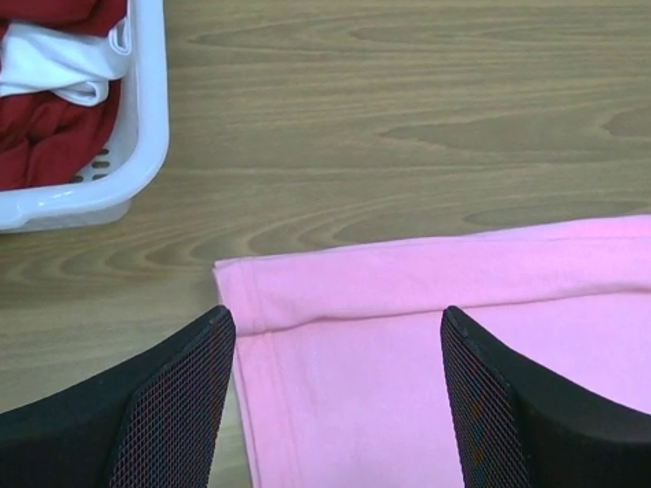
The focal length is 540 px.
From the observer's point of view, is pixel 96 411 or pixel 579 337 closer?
pixel 96 411

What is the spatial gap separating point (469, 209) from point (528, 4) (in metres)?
0.218

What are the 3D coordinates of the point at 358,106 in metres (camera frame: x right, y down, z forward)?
(0.025, -0.103, 0.402)

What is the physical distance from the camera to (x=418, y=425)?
0.322m

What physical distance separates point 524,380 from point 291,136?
1.044ft

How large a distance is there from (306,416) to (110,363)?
11.8 cm

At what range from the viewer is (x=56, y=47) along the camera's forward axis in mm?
320

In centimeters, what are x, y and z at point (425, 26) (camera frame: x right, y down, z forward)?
(8.3, -17.9, 43.9)

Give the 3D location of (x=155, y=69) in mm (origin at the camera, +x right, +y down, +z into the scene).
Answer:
(-83, -86, 268)

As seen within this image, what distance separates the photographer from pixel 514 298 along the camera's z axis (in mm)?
352

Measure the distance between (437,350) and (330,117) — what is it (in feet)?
0.601

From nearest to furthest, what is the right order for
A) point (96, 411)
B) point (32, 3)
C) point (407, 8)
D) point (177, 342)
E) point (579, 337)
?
1. point (96, 411)
2. point (177, 342)
3. point (32, 3)
4. point (579, 337)
5. point (407, 8)

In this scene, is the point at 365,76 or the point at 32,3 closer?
the point at 32,3

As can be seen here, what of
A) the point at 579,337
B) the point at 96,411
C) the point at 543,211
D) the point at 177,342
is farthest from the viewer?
the point at 543,211

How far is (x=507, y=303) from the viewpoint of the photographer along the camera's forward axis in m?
0.353

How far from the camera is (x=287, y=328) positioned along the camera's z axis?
0.332 meters

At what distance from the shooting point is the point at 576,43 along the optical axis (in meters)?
0.455

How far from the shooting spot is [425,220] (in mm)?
375

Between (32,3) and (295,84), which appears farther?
(295,84)

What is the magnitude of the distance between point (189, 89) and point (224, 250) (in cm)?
12.5

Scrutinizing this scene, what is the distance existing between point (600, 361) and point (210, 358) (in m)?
0.311

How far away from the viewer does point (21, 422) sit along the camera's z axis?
0.074 meters

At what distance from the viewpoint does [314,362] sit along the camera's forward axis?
32.9 centimetres
